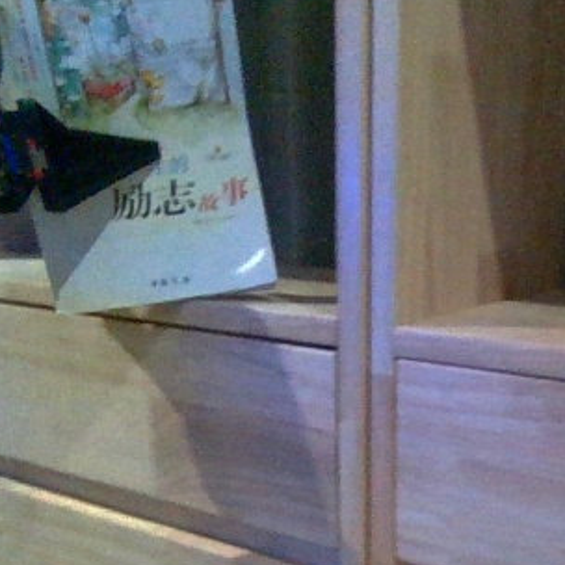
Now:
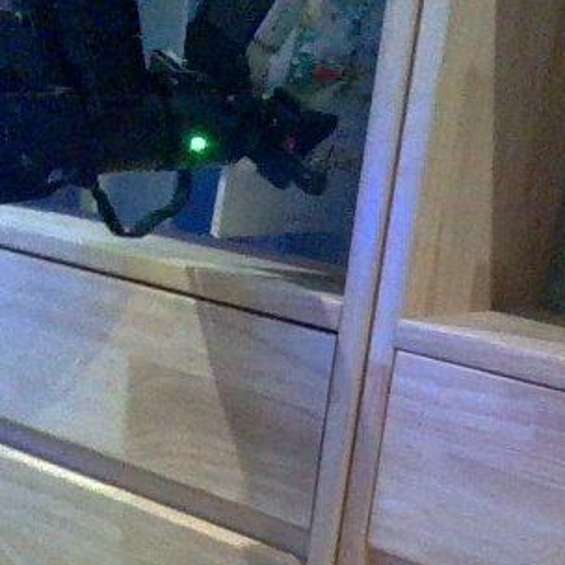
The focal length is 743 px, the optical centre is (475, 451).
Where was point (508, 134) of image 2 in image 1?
[493, 116]
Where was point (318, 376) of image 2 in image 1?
[324, 394]
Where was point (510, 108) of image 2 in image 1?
[491, 89]
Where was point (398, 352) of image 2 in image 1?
[399, 360]
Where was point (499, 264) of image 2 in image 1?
[505, 252]
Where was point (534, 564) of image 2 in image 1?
[563, 564]
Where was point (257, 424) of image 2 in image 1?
[274, 449]
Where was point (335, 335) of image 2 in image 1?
[334, 351]
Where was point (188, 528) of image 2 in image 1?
[225, 558]
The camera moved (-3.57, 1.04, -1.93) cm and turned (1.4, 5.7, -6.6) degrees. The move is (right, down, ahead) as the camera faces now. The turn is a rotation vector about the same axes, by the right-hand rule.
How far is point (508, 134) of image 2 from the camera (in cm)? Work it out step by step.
Same point in image 1: (493, 116)
Lens distortion: small
Without the rotation = (493, 116) rotated by (-1.4, -5.7, 6.6) degrees = (456, 138)
Disparity in x = 456 − 508 = -52 px
Pixels from centre = 456 − 475 = -19 px
Depth = (focal length × move right − pixels from centre × move ahead) / disparity = (743 × (-3.57) − (-19) × (-1.93)) / (-52) = (-2652.51 − 36.67) / (-52) = -2689.18 / (-52) = 51.7 cm
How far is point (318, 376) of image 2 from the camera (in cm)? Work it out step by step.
Same point in image 1: (324, 394)
Lens distortion: small
Without the rotation = (324, 394) rotated by (-1.4, -5.7, 6.6) degrees = (252, 389)
Disparity in x = 252 − 318 = -66 px
Pixels from centre = 252 − 475 = -223 px
Depth = (focal length × move right − pixels from centre × move ahead) / disparity = (743 × (-3.57) − (-223) × (-1.93)) / (-66) = (-2652.51 − 430.39) / (-66) = -3082.9 / (-66) = 46.7 cm
